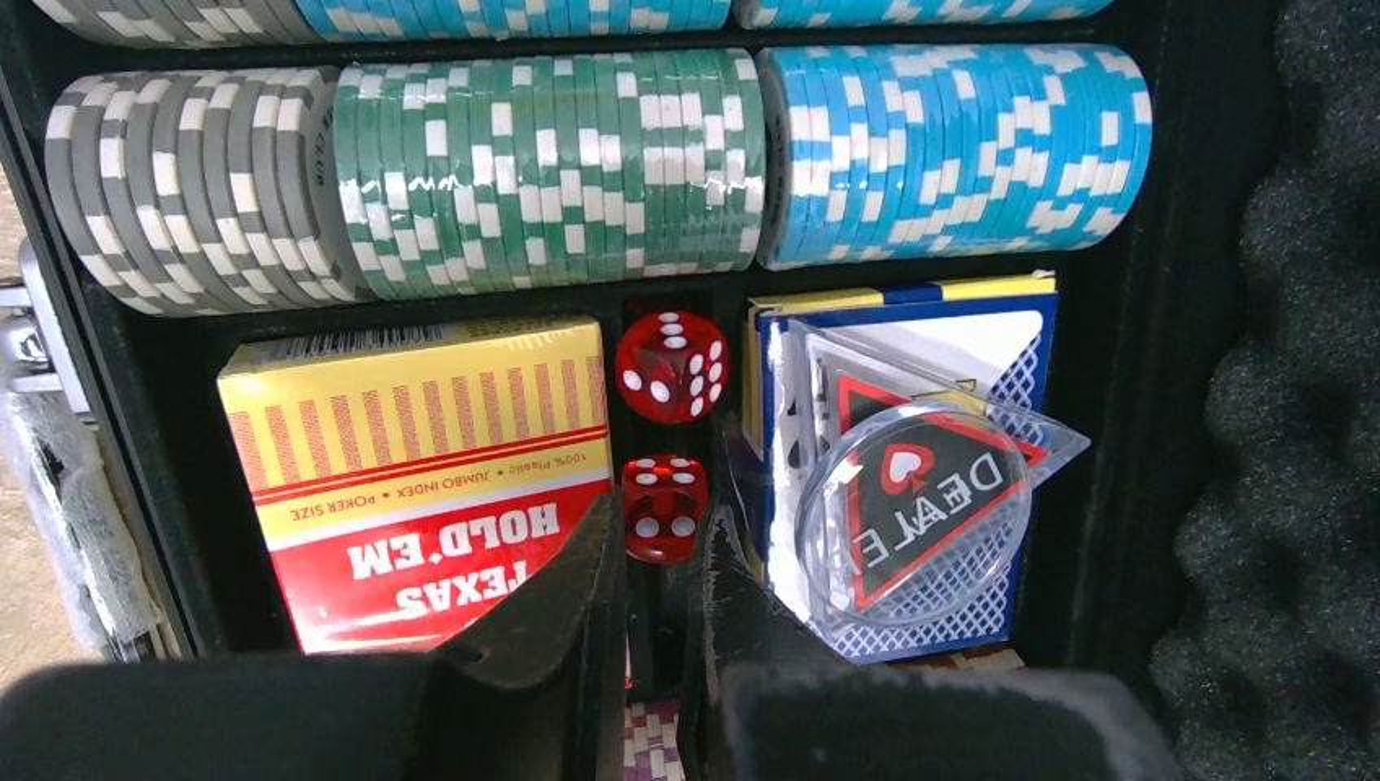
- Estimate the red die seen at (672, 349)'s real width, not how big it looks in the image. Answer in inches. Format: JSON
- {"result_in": 0.9}
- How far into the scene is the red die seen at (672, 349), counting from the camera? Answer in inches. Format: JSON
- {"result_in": 5.3}
